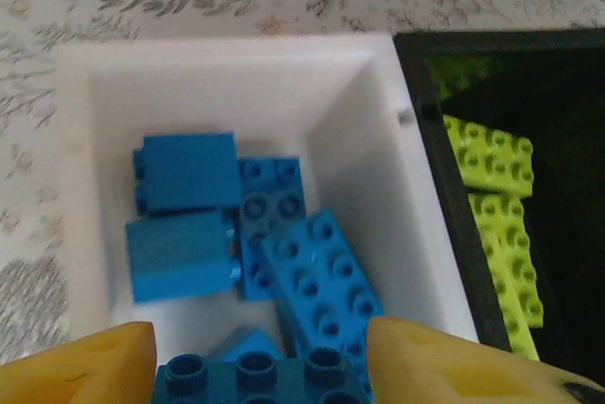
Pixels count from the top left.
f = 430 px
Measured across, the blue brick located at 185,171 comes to 4 cm.
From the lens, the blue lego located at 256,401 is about 9 cm away.
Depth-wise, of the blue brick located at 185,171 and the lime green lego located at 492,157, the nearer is the blue brick.
